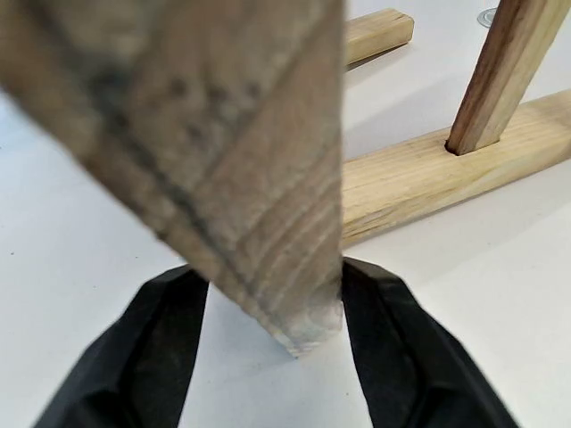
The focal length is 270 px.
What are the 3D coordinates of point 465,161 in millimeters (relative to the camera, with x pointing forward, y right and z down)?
(140, 95, -39)

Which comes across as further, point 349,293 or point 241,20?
point 349,293

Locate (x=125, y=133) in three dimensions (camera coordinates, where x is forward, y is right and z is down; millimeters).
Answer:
(49, -28, -19)

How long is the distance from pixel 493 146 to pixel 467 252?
59 mm

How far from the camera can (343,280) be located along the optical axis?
0.085 meters

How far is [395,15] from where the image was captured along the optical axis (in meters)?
0.244

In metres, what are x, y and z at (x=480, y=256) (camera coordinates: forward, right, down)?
(0.135, 0.099, 0.009)

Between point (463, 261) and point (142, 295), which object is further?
point (463, 261)

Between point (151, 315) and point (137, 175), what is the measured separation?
0.032 metres

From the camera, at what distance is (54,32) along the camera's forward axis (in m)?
0.039

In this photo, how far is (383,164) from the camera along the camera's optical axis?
0.472 ft

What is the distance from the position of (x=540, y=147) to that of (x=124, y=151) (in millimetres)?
192

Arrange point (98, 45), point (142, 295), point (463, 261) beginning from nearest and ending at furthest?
point (98, 45) → point (142, 295) → point (463, 261)

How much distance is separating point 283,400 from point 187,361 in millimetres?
53

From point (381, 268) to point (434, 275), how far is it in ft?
0.246

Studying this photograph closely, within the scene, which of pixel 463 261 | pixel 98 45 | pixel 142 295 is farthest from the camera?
pixel 463 261

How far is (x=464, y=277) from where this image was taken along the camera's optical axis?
0.429 feet

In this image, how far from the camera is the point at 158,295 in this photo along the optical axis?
70mm

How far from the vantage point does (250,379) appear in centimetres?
11.6

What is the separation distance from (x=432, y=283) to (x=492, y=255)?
0.114 ft

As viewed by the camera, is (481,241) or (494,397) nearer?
(494,397)

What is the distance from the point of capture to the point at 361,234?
0.142 meters

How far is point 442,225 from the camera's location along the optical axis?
0.147 meters
